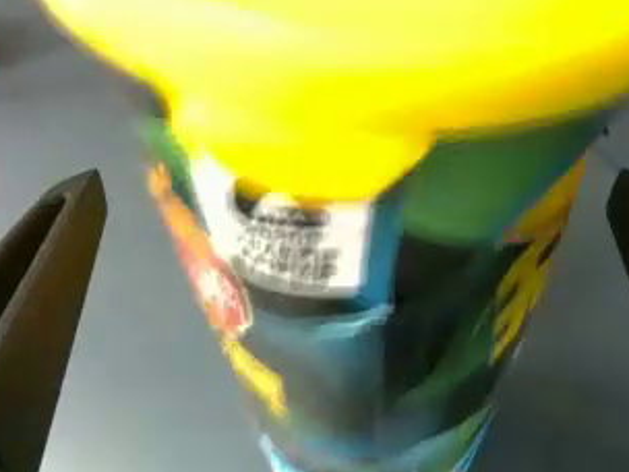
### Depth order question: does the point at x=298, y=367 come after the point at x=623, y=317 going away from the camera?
nope

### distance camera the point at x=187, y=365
25.1 centimetres

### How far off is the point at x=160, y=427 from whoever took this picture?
23.8 centimetres

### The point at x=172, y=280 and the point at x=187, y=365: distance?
3.7 centimetres

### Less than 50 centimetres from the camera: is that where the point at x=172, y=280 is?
yep

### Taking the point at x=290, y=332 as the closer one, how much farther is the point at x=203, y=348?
16.9 centimetres

